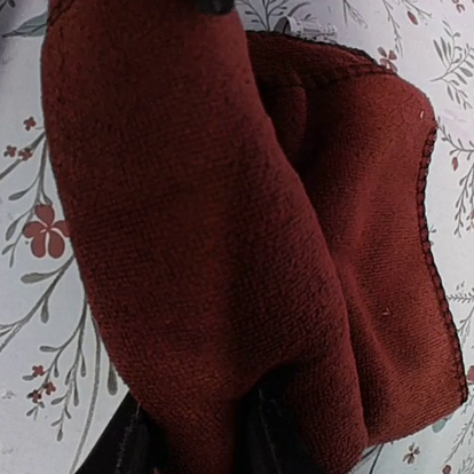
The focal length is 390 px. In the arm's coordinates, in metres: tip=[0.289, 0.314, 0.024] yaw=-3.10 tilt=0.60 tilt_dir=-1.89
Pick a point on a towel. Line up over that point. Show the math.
Towel: at (239, 170)
Going straight down, the gripper lands at: (196, 402)
Gap right in the picture ≈ 0.002 m
Gap up in the picture ≈ 0.055 m
Picture right, in the arm's axes = (cos(yaw), sin(yaw)) = (cos(-3.10), sin(-3.10)) = (-0.999, -0.042)
Picture up, in the arm's axes = (-sin(yaw), cos(yaw)) = (0.042, -0.999)
Move = gap right * picture right + gap up * picture up = 0.002 * (-0.999, -0.042) + 0.055 * (0.042, -0.999) = (0.000, -0.055) m
Target = tip + move = (0.289, 0.314) + (0.000, -0.055) = (0.289, 0.259) m
Length of the move = sqrt(0.000^2 + (-0.055)^2) = 0.055 m
Lined up already (within 0.02 m)? 0.055 >= 0.02, so no
